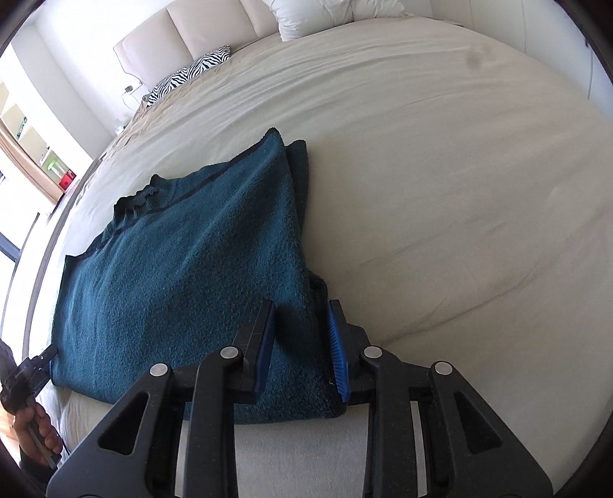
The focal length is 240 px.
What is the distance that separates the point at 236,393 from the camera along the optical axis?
6.2 cm

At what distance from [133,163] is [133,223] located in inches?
12.47

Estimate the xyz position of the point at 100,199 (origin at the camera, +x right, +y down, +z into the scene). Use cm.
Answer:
(-52.0, -11.8, 44.7)

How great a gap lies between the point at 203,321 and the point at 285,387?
0.076 metres

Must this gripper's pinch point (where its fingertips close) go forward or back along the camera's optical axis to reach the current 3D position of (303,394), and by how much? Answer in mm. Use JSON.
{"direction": "back", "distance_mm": 21}

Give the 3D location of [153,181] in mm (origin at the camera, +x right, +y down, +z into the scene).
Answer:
(-235, -102, 320)

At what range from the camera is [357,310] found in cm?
13.8

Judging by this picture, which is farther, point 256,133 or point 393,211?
point 256,133

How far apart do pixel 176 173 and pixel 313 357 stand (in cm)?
33.3

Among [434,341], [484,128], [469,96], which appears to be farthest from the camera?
[469,96]

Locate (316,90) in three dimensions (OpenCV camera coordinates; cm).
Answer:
(2.9, -24.9, 32.2)

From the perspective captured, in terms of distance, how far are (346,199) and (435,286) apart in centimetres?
9.7

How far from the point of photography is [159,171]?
0.355 meters

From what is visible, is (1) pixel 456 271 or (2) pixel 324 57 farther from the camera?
(2) pixel 324 57

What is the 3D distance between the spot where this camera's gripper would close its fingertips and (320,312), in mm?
14

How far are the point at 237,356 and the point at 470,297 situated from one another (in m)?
0.135

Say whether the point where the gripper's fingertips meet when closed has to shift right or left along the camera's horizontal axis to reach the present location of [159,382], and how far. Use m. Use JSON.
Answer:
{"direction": "left", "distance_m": 0.045}

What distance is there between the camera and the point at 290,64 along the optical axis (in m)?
0.472

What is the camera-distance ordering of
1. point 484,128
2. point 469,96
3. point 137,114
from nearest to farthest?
1. point 484,128
2. point 469,96
3. point 137,114

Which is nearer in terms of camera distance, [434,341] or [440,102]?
[434,341]

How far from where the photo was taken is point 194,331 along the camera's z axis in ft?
0.494

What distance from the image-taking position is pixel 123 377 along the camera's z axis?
0.501 feet

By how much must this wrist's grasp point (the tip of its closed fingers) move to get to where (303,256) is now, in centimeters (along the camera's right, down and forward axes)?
(0.2, -2.9, 2.6)

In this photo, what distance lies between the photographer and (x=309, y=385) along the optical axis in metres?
0.110

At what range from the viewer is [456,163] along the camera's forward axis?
0.166m

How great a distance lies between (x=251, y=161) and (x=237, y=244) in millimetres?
118

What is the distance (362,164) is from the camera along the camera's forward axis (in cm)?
20.1
